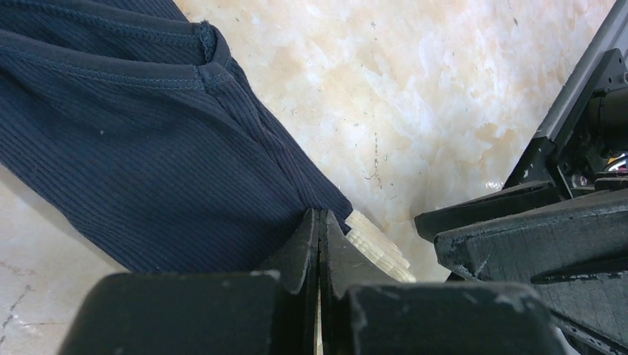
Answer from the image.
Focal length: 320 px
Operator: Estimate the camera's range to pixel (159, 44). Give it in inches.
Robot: I'd say 4.7 in.
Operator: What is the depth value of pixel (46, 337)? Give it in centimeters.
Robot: Estimated at 10.8 cm.
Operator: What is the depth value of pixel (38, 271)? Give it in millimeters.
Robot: That's 107 mm.
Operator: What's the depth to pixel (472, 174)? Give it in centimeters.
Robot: I'd say 22.8 cm.
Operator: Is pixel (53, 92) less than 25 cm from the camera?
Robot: yes
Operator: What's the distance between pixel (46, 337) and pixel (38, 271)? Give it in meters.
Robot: I'd say 0.023 m.
